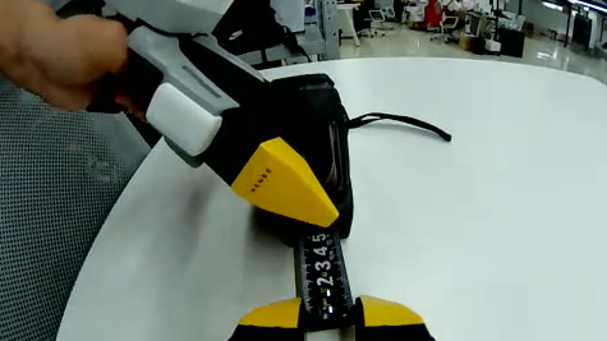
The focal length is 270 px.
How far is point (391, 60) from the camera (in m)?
0.49
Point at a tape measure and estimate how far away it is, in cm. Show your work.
Location: (322, 280)
Endpoints: (296, 284), (346, 278)
Size in the image = sqrt((346 - 296)**2 + (284 - 278)**2) = 50 px
Actual size ~ 2.4 cm
Distance = focal length * actual size / size in the image = 270 * 2.4 / 50 = 13.0 cm
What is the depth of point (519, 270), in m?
0.13
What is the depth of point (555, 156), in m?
0.22
